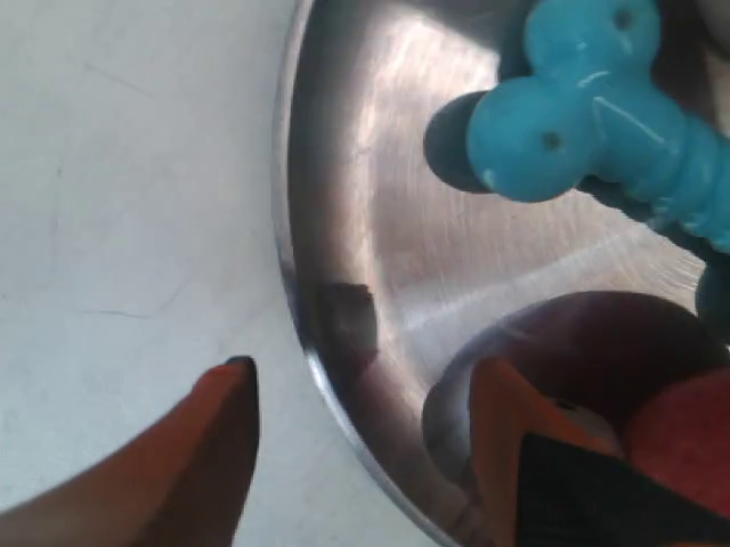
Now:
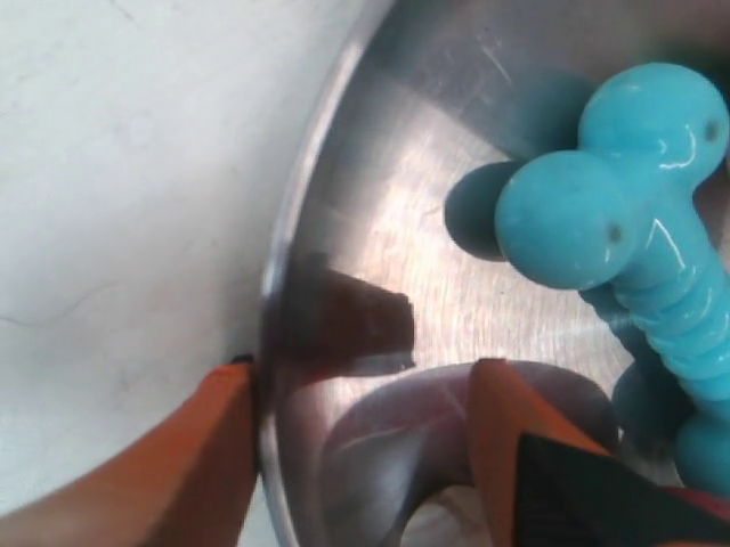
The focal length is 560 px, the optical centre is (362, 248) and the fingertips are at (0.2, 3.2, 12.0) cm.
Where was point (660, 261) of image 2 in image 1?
[630, 145]
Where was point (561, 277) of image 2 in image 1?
[528, 195]
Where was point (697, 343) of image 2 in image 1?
[717, 217]
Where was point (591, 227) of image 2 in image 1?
[527, 142]
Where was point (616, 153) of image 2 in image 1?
[549, 65]
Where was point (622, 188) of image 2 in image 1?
[553, 95]
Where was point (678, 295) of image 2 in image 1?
[669, 175]
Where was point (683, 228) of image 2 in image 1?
[645, 105]
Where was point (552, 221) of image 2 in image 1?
[498, 146]
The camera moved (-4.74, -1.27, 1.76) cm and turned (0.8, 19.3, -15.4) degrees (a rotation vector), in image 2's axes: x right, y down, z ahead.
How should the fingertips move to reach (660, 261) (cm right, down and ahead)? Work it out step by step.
Match in image 1: (630, 145)
Lens distortion: small
Corrected for the turn = (630, 145) rotated by (-0.8, -19.3, 15.4) degrees = (440, 206)
Shift in x = 440 - 660 = -220 px
Pixels from centre = 440 - 362 = 78 px
Depth = (focal length × move right - pixels from centre × move ahead) / shift = (560 × (-4.74) - 78 × 1.76) / (-220) = (-2654.4 - 137.28) / (-220) = -2791.68 / (-220) = 12.7 cm
Right of the camera = (x - centre x) × depth / focal length = (660 - 362) × 12.7 / 560 = 6.8 cm
Down from the camera = (y - centre y) × depth / focal length = (261 - 248) × 12.7 / 560 = 0.3 cm
Offset = (right, down, depth) - fingertips = (6.8, 0.3, 12.7) - (0.2, 3.2, 12.0) = (6.6, -2.9, 0.7) cm
Between the fingers? no
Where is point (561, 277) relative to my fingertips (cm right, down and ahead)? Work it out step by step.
Match in image 1: (528, 195)
Lens distortion: small
Corrected for the turn = (528, 195) rotated by (-0.8, -19.3, 15.4) degrees = (343, 224)
Shift in x = 343 - 561 = -218 px
Pixels from centre = 343 - 362 = -19 px
Depth = (focal length × move right - pixels from centre × move ahead) / shift = (560 × (-4.74) - (-19) × 1.76) / (-218) = (-2654.4 - (-33.44)) / (-218) = -2620.96 / (-218) = 12.0 cm
Right of the camera = (x - centre x) × depth / focal length = (561 - 362) × 12.0 / 560 = 4.3 cm
Down from the camera = (y - centre y) × depth / focal length = (277 - 248) × 12.0 / 560 = 0.6 cm
Offset = (right, down, depth) - fingertips = (4.3, 0.6, 12.0) - (0.2, 3.2, 12.0) = (4.1, -2.6, 0.0) cm
Between the fingers? no
